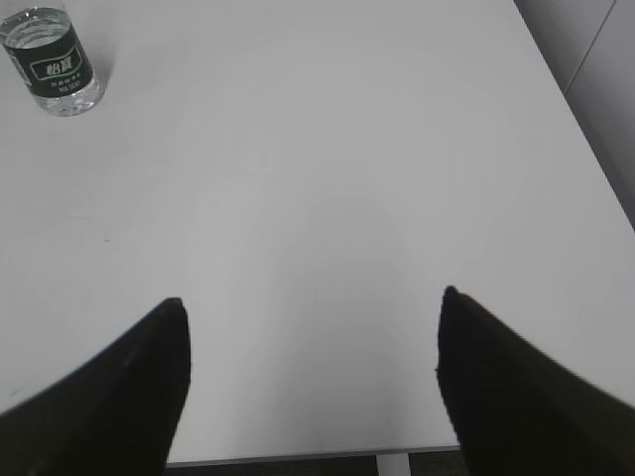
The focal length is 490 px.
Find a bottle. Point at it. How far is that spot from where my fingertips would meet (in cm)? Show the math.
Where the fingertips would meet: at (315, 322), depth ≈ 12.1 cm
Bottle: at (52, 61), depth ≈ 42.8 cm
Ahead = object depth − fingertip depth = 42.8 − 12.1 = 30.7 cm
Right of the fingertips ≈ -23.2 cm
Down from the fingertips ≈ -16.3 cm
Straight-line distance = √(ahead² + right² + down²) = √(30.7² + (-23.2)² + (-16.3)²) = 41.8 cm
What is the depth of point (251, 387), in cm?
32.3
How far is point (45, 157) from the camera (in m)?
0.440
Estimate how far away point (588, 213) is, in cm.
41.2
